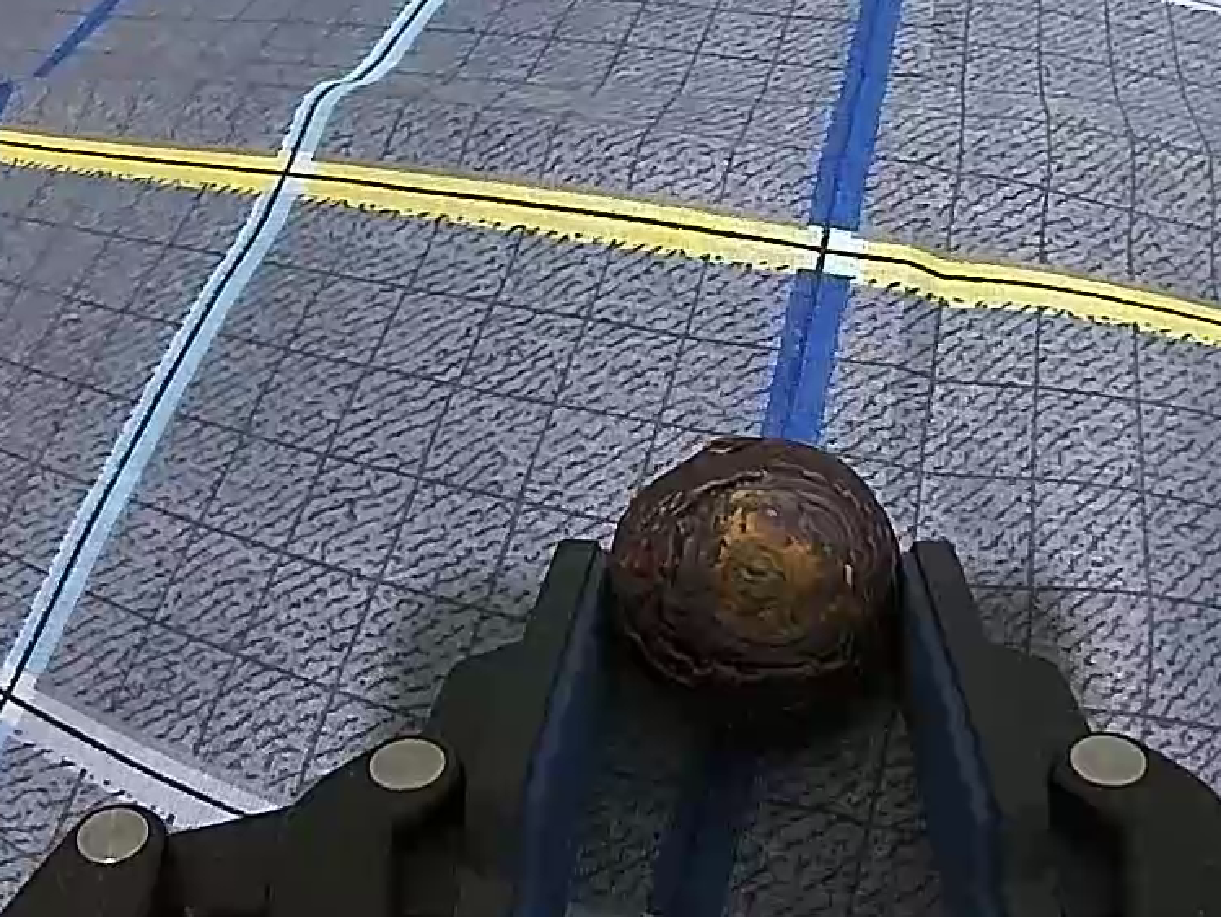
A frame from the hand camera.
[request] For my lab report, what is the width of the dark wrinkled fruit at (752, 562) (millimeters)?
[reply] 32 millimeters
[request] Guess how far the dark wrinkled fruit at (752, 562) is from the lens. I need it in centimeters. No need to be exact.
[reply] 11 centimeters
